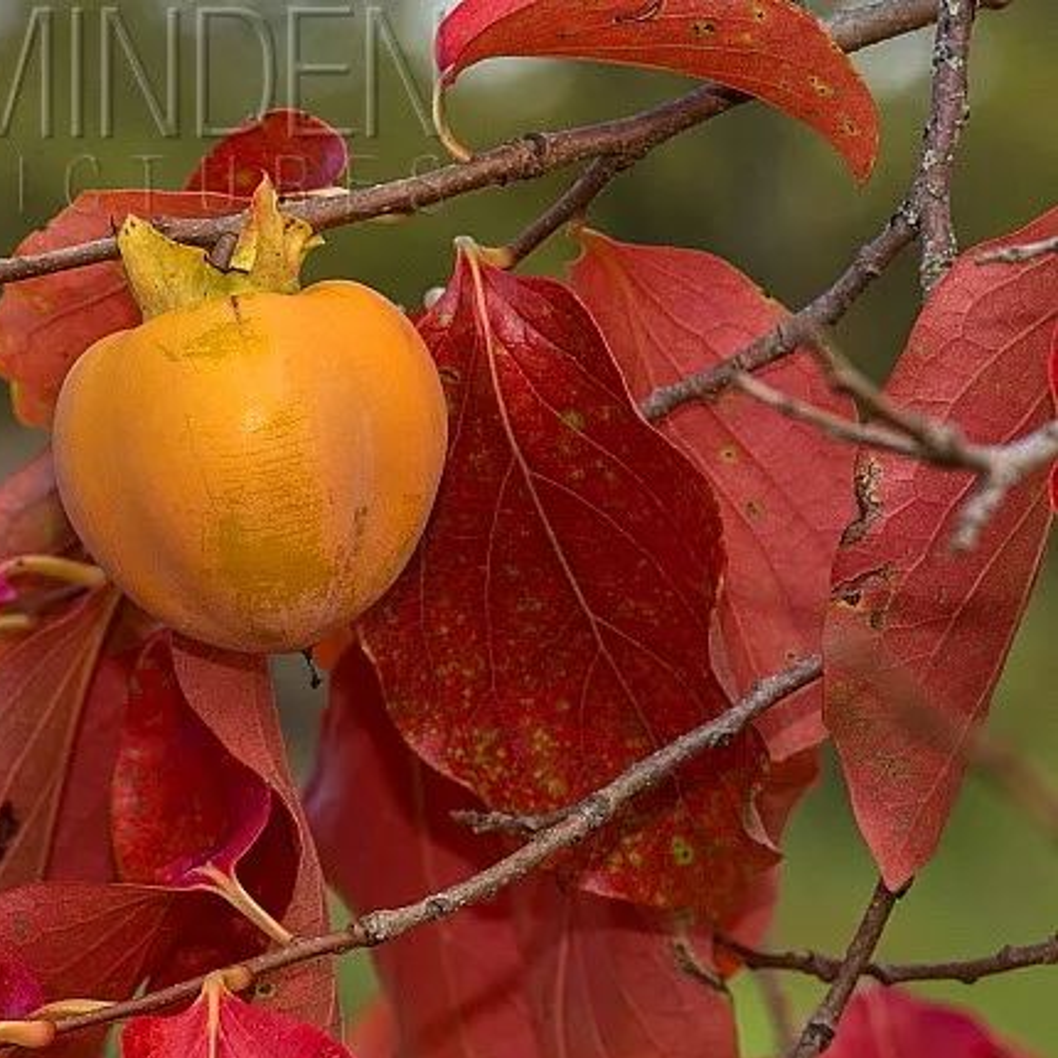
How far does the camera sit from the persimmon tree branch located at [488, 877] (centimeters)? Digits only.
52.0
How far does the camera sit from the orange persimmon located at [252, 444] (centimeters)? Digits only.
49.9
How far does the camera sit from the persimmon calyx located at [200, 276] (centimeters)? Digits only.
52.3
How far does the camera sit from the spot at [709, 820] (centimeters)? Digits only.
57.5
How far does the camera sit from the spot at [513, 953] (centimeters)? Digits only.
64.5
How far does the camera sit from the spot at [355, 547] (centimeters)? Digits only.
51.6
